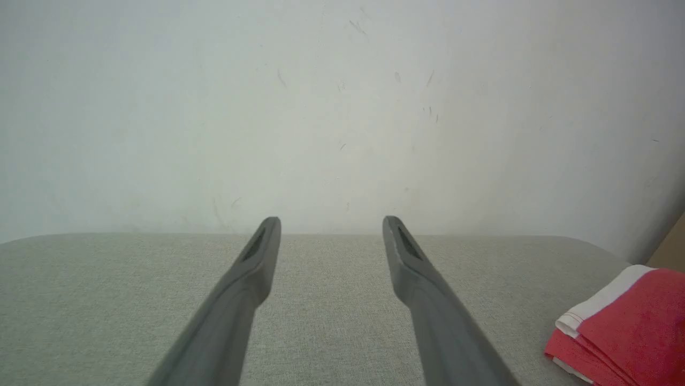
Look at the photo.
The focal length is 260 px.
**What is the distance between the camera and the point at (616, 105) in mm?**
586

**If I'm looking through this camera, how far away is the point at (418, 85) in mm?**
494

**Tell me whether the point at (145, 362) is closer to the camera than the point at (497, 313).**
yes

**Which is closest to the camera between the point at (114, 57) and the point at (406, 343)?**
point at (406, 343)

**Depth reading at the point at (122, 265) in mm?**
311

